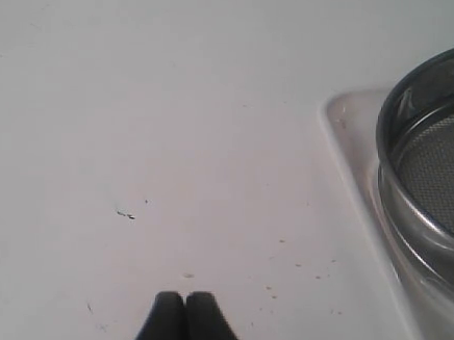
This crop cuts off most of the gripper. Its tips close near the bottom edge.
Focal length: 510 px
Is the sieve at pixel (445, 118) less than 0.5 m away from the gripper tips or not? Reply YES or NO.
YES
